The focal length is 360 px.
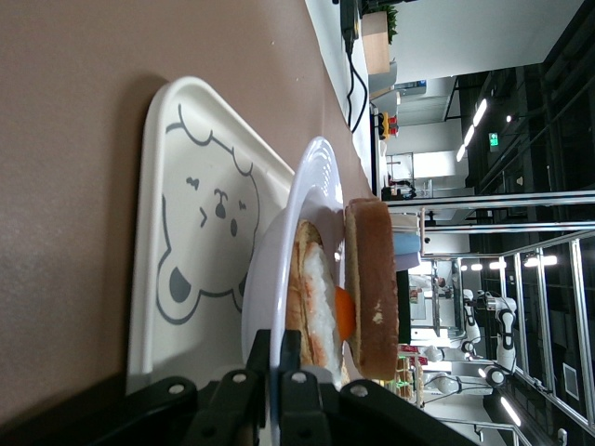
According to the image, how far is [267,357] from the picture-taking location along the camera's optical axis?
13.7 cm

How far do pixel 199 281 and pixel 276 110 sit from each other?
0.622ft

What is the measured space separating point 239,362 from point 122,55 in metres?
0.175

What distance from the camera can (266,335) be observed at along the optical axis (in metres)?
0.154

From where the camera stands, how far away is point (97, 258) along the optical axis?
0.409 feet

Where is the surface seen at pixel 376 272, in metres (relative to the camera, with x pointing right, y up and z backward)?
(0.045, -0.027, -0.211)

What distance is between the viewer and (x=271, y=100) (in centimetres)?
30.7

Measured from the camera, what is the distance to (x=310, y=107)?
44.3cm

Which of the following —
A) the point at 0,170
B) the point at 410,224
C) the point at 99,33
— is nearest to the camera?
the point at 0,170

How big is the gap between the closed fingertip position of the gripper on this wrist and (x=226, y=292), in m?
0.061

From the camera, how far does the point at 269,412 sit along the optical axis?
0.142 metres

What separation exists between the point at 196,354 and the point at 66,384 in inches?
2.79

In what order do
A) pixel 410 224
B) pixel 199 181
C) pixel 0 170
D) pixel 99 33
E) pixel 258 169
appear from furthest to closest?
pixel 410 224, pixel 258 169, pixel 199 181, pixel 99 33, pixel 0 170

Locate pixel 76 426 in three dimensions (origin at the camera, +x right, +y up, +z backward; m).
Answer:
(-0.058, -0.051, -0.092)

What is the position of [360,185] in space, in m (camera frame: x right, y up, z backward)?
(0.157, 0.110, -0.948)

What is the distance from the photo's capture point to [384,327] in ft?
0.670

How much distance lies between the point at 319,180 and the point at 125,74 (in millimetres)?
123

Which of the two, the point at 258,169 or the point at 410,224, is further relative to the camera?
the point at 410,224

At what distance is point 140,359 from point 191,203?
7.7cm

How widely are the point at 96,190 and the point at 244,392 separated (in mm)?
85

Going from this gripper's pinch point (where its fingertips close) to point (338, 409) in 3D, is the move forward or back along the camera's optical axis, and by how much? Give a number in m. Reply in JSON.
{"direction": "back", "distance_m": 0.054}

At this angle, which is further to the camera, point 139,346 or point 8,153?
point 139,346

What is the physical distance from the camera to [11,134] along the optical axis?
9.9 centimetres

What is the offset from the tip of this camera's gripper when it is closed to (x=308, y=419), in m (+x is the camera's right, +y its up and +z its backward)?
(0.012, 0.014, 0.074)

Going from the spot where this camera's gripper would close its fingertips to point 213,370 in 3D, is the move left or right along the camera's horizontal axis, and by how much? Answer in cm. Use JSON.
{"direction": "left", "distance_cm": 3.6}

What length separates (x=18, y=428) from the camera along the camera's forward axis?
0.097 m

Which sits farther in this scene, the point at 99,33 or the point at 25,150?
the point at 99,33
